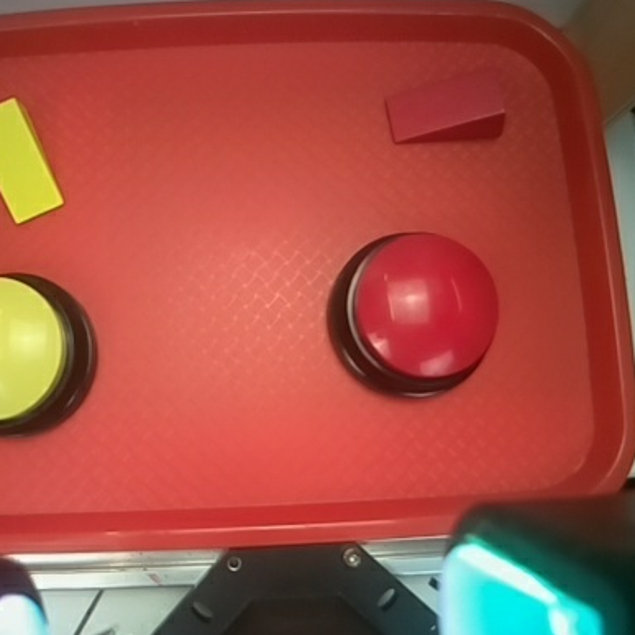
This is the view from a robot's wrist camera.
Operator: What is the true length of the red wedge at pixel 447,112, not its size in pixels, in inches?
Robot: I make the red wedge at pixel 447,112 about 2.5in.
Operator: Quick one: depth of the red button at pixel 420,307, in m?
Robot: 0.272m.
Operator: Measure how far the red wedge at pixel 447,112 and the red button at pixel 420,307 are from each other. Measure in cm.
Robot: About 12.5cm apart.
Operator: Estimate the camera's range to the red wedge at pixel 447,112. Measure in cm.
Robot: Around 30.3cm.
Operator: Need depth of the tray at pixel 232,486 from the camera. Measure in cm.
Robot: I'd estimate 29.5cm.
